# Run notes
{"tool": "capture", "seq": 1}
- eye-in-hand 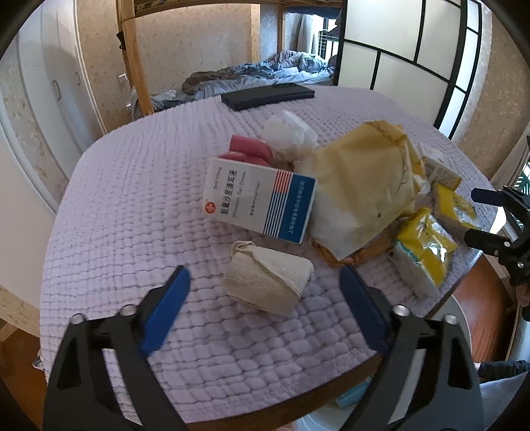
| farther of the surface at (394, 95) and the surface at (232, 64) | the surface at (232, 64) |
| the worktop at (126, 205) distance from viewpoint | 6 inches |
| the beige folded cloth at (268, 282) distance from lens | 4 inches |
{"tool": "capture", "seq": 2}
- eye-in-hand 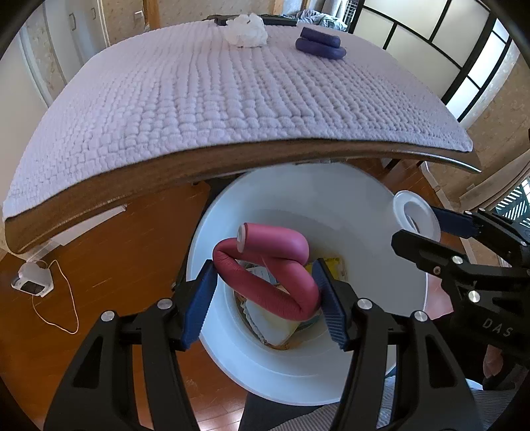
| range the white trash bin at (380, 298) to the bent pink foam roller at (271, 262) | 8 inches |
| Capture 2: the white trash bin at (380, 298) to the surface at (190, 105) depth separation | 4 inches |
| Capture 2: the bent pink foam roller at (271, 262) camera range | 4 inches |
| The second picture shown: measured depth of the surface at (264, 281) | 4 inches |
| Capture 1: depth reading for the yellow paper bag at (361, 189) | 5 inches |
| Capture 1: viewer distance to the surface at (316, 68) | 65 inches |
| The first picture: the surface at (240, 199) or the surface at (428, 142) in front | the surface at (240, 199) |
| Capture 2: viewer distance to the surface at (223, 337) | 7 inches |
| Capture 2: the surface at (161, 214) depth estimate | 36 inches |
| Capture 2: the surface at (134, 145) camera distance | 4 inches |
